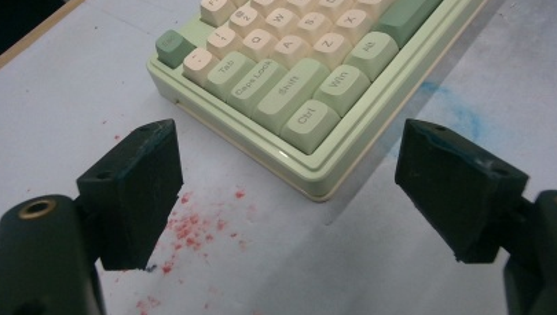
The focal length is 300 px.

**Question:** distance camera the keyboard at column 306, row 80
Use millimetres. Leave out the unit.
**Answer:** 139

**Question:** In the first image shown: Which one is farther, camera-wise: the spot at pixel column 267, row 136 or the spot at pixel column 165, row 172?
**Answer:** spot at pixel column 267, row 136

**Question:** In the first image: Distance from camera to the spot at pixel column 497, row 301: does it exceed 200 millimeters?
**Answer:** no

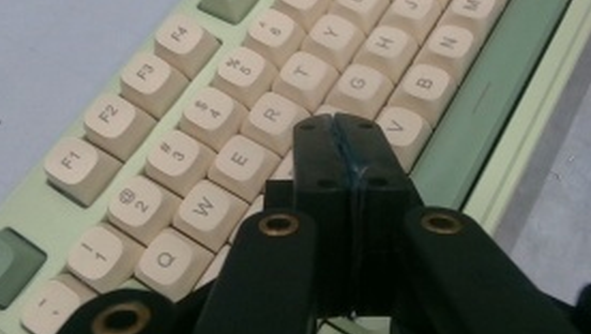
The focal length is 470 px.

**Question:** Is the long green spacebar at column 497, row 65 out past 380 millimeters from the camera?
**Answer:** no

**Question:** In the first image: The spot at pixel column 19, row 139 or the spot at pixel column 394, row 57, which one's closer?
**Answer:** spot at pixel column 394, row 57

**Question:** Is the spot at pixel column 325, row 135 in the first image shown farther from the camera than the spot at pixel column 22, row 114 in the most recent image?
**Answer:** no

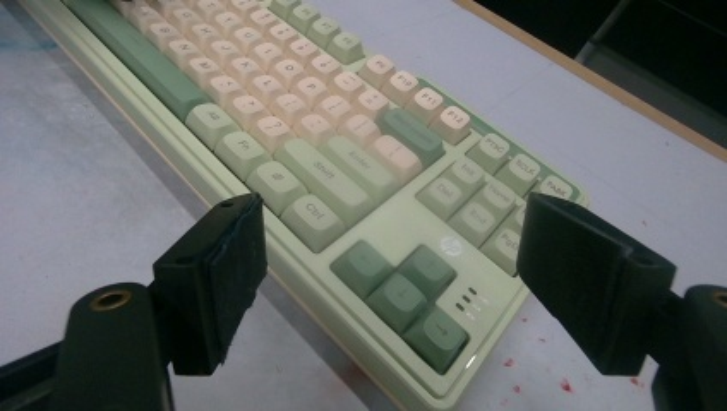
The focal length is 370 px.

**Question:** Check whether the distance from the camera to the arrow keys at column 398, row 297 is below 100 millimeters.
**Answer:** no

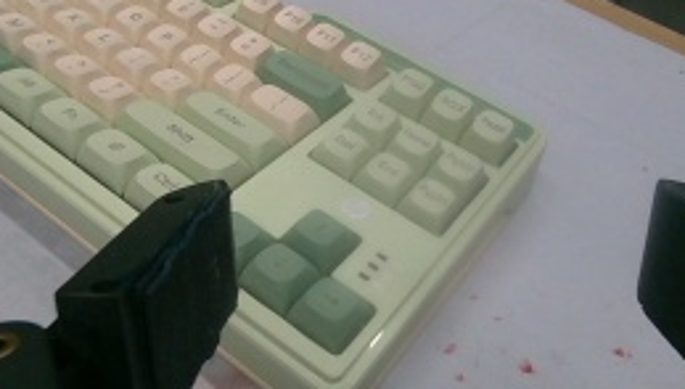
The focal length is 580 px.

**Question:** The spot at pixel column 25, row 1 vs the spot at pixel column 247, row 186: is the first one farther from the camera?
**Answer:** yes

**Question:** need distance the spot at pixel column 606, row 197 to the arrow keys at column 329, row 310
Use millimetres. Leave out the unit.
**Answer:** 171

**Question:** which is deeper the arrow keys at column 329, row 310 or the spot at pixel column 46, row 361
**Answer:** arrow keys at column 329, row 310

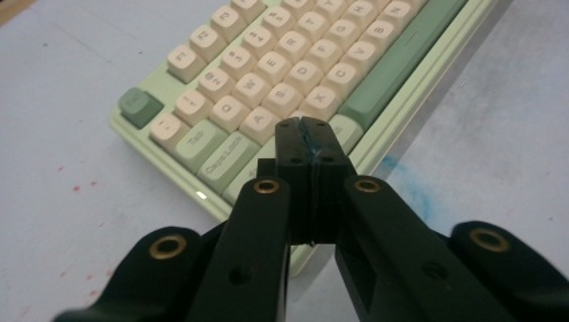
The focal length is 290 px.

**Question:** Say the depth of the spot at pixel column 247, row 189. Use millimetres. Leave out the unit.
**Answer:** 78

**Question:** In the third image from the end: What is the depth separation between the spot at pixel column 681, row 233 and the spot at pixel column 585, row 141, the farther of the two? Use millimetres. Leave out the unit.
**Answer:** 46

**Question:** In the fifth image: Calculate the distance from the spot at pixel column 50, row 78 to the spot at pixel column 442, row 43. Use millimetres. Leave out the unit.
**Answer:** 299

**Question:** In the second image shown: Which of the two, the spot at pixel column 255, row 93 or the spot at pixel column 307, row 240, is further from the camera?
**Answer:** spot at pixel column 255, row 93

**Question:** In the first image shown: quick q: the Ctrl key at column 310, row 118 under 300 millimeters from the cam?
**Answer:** yes

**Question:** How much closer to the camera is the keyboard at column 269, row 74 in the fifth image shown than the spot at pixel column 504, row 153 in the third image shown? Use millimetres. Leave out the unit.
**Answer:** 31

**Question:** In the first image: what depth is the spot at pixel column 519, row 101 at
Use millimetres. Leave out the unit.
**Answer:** 136

